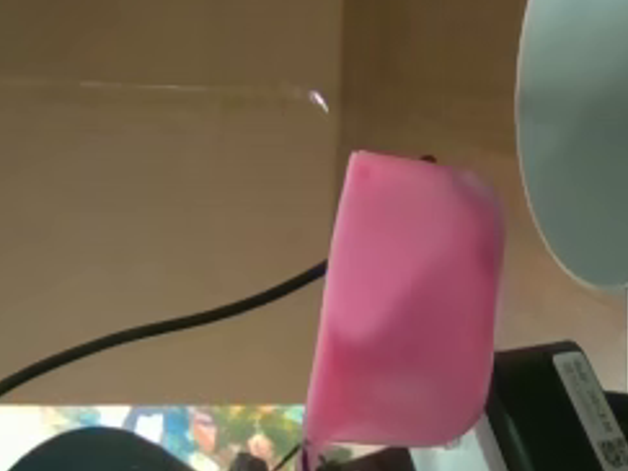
Can you measure point x=267, y=125 to point x=388, y=40?
1: 26.9 cm
2: 12.8 cm
=> 1
Is point x=267, y=125 nearer than 200 cm to the camera or not?
1: No
2: Yes
=> 2
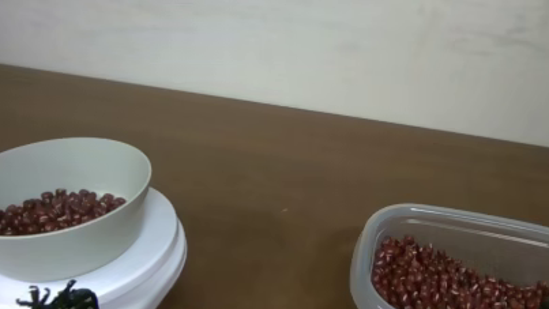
Can you measure point x=530, y=282 to point x=36, y=135?
1: 53.7 cm
2: 150.3 cm
3: 251.4 cm
4: 89.8 cm
=> 1
Is point x=530, y=282 nearer than 12 cm to the camera or not?
1: Yes
2: No
=> 2
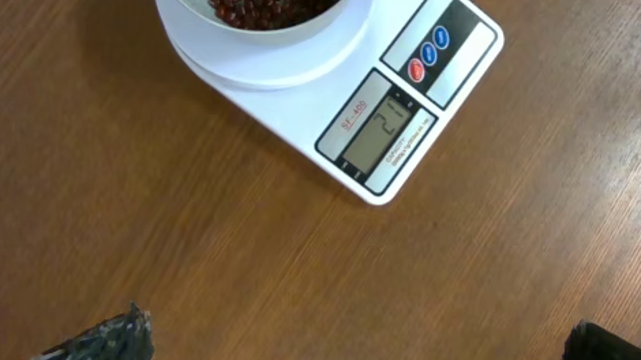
Can you measure point x=409, y=179 to point x=333, y=250?
1: 1.9 cm
2: 7.2 cm
3: 1.0 cm
4: 3.7 cm
=> 2
Is point x=34, y=272 nearer than 64 cm to the camera or not?
1: Yes
2: No
=> 1
